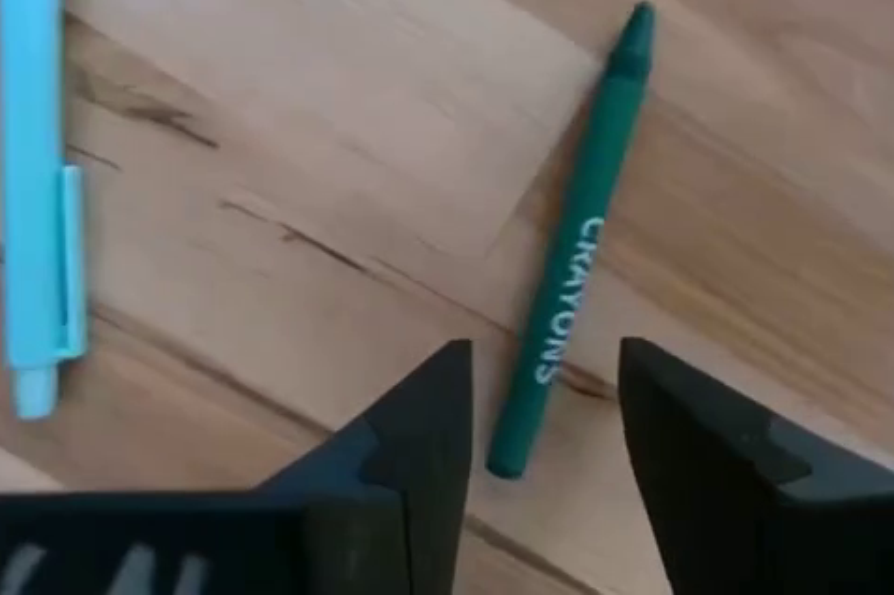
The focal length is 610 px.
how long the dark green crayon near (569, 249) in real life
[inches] Somewhere around 3.6 inches.
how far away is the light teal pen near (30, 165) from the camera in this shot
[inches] 4.5 inches or so.
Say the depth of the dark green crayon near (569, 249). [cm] Close to 11.1 centimetres.
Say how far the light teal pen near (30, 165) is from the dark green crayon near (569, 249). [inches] I'd say 4.1 inches.
